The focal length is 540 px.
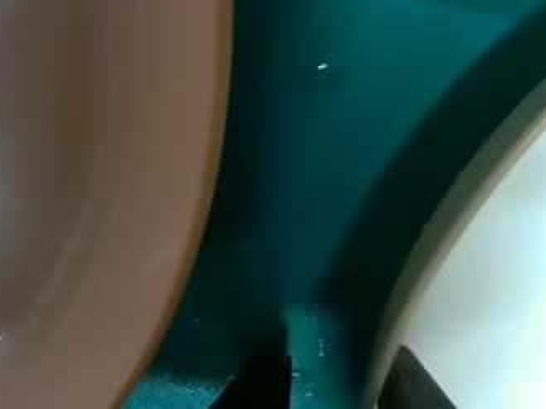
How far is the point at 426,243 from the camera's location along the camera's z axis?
0.090 metres

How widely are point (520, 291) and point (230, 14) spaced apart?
7.2 cm

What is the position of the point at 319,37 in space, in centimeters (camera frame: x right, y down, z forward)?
(0.7, -2.4, 7.6)

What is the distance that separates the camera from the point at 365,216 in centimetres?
8.6

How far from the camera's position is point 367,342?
94 millimetres

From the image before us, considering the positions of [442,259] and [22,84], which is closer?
[22,84]

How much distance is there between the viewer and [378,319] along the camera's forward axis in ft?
0.305

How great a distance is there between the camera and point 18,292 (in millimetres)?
81

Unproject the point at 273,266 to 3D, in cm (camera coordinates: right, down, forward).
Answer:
(0.0, 1.0, 8.8)

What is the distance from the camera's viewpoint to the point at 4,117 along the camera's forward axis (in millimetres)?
72

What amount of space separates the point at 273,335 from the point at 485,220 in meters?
0.042

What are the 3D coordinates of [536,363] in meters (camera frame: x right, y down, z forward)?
(0.055, 0.033, 0.107)

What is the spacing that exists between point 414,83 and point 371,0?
0.55 inches

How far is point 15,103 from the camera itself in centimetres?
7.1

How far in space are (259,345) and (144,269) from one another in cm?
2.9

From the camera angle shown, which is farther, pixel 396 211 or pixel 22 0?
pixel 396 211

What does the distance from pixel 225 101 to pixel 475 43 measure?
0.039 metres

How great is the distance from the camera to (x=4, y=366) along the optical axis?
8.5cm

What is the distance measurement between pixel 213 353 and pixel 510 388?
62 mm

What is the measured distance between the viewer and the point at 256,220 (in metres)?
0.085

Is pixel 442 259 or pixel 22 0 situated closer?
pixel 22 0
